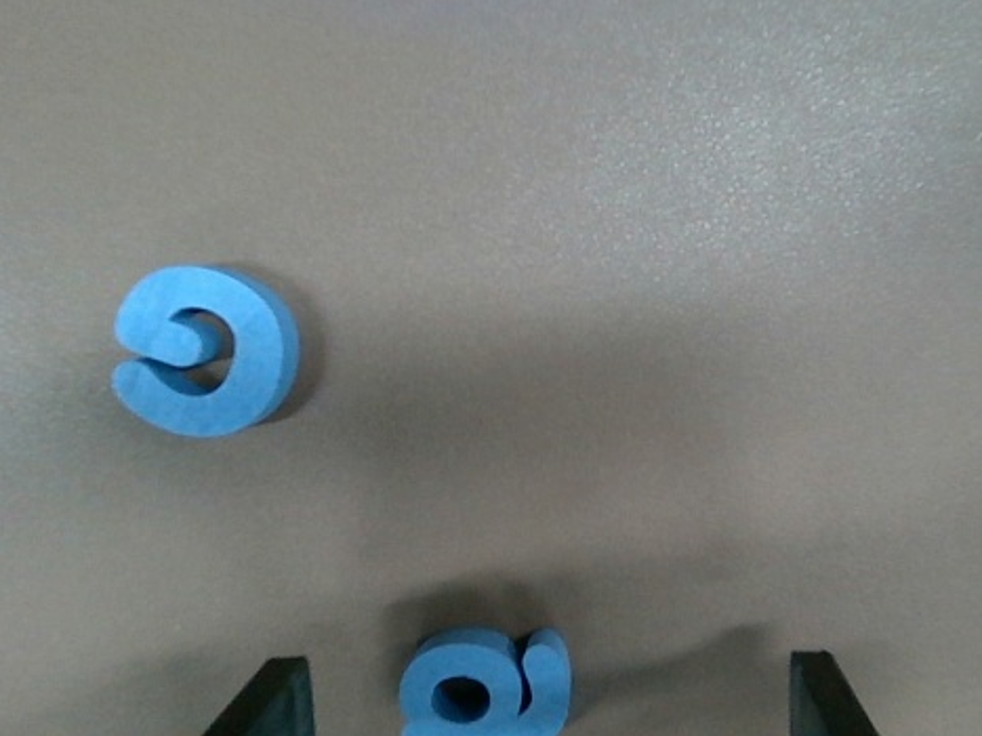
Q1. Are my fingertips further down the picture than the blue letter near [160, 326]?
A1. Yep

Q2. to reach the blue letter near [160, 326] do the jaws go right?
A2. Nope

